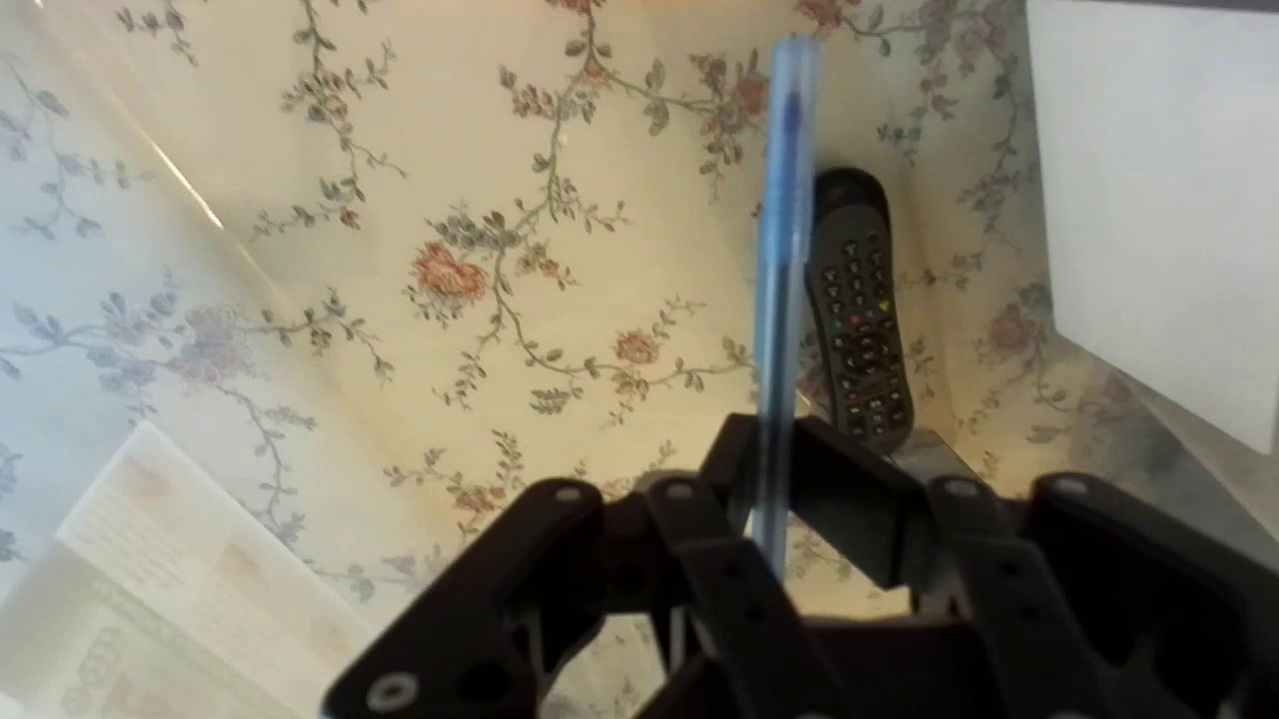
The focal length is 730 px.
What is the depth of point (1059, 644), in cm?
8.1
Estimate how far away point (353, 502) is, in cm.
42.6
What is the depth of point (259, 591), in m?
0.294
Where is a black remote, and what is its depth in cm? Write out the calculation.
Position in the image: (850, 258)
Endpoints: (816, 317), (895, 307)
Size in pixels = sqrt((895 - 816)**2 + (317 - 307)**2) = 80 px
Real size ~ 4.5 cm
Distance = focal length * real size / size in pixels = 730 * 4.5 / 80 = 41.1 cm
